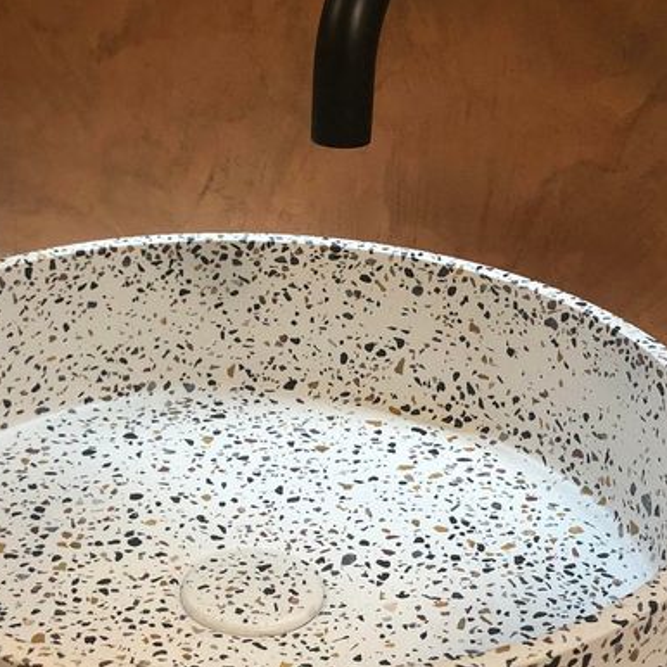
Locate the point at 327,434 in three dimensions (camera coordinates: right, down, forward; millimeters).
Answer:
(-4, 66, 928)

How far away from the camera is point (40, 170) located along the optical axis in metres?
1.12

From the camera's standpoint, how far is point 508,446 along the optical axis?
0.91 meters

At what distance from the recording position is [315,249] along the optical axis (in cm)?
92

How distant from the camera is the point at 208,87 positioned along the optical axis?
1026mm

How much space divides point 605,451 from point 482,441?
10cm

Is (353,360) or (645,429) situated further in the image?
(353,360)

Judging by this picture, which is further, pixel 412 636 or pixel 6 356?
pixel 6 356

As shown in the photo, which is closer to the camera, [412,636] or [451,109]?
[412,636]

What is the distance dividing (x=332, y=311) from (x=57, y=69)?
12.2 inches

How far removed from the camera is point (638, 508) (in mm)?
828

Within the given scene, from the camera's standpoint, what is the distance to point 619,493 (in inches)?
33.2

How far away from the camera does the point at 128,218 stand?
3.61 feet

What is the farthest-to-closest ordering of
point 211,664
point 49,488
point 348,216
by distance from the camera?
point 348,216 > point 49,488 > point 211,664

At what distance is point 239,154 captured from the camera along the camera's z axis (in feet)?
3.40

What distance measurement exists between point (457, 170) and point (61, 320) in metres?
0.28

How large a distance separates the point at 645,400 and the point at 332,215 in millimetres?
308

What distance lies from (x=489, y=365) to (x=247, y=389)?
17 cm

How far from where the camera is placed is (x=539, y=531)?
0.84 m

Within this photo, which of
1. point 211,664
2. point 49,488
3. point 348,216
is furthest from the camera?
point 348,216

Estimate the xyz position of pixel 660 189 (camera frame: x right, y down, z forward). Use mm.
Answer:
(206, -90, 907)

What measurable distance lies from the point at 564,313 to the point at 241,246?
0.22 meters

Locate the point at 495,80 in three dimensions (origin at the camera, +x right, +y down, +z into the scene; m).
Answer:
(0.10, -0.16, 0.93)
